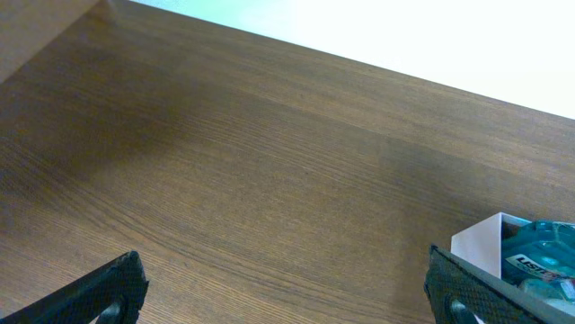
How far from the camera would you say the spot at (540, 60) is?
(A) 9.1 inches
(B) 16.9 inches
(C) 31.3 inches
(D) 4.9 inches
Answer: B
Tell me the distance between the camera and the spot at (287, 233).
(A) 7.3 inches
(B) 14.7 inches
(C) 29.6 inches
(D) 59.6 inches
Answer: B
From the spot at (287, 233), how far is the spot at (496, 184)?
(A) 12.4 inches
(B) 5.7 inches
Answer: A
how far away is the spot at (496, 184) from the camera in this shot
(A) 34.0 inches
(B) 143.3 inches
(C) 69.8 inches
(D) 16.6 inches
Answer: D
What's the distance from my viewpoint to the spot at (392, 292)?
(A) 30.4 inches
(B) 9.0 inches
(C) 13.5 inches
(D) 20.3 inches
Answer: C
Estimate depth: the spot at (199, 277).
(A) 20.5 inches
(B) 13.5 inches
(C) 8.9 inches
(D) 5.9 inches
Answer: B
